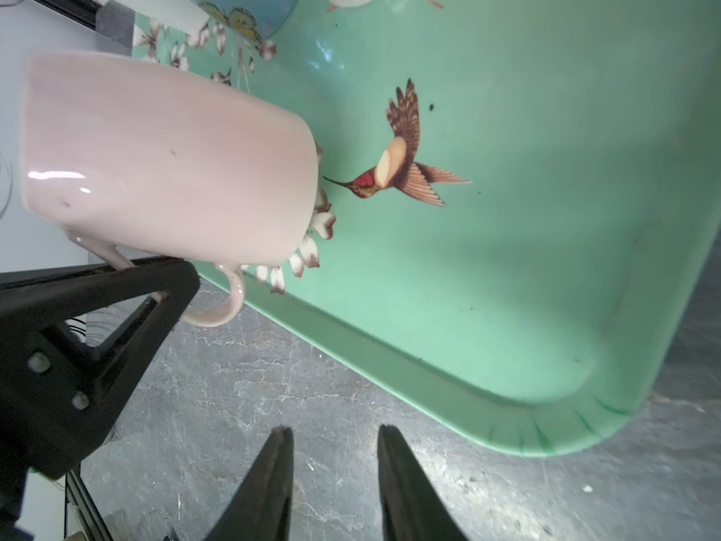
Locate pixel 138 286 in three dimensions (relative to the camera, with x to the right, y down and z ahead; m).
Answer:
(-0.096, 0.006, 0.123)

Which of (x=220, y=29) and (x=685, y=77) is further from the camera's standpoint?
(x=220, y=29)

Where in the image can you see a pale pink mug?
(164, 167)

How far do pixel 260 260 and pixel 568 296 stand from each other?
133mm

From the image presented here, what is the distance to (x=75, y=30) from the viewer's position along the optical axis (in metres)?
0.435

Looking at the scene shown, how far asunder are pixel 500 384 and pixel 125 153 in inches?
6.72

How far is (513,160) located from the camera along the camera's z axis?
0.438ft

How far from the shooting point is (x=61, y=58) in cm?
9.2

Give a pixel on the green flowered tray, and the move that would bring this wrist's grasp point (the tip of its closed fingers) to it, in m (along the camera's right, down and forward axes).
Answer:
(521, 281), offset (0.074, -0.046, 0.038)

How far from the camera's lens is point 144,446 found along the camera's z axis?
34.3 centimetres

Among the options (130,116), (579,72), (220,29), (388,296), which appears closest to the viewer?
(130,116)

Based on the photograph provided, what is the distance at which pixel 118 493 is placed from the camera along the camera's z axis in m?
0.391

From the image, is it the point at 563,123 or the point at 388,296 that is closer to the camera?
the point at 563,123

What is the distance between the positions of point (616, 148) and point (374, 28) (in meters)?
0.128

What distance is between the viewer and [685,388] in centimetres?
11.2

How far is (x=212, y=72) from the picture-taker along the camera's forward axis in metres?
0.248

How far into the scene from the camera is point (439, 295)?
151 mm

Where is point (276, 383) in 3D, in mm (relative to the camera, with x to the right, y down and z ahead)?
(-63, 78, 219)

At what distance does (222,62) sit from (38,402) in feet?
0.816
